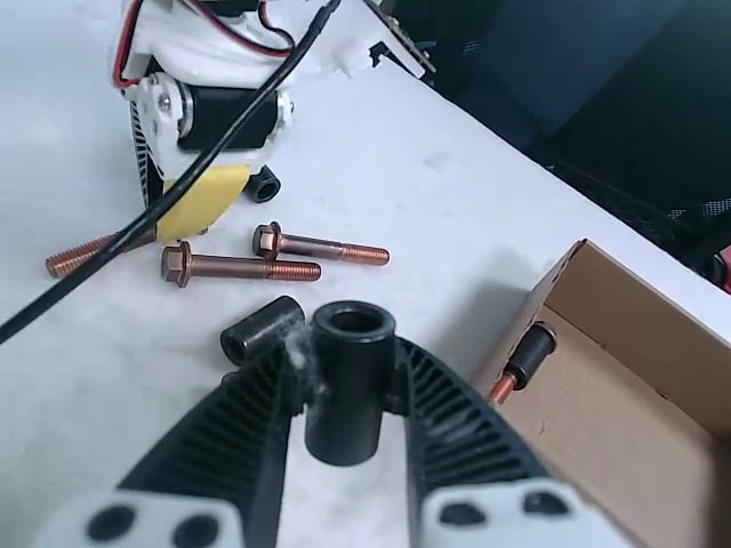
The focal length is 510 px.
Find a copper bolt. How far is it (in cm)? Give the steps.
Position in the image: (270, 242)
Edge pixels: (252, 239), (364, 245)
Size in pixels = sqrt((364 - 252)^2 + (245 - 239)^2) = 112 px
Actual size: about 5.8 cm
Depth = focal length * actual size / size in pixels = 510 * 5.8 / 112 = 26.4 cm
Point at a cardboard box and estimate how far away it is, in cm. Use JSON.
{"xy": [623, 411], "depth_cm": 27.2}
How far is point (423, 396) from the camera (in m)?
0.107
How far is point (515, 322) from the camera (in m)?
0.274
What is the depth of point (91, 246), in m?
0.218
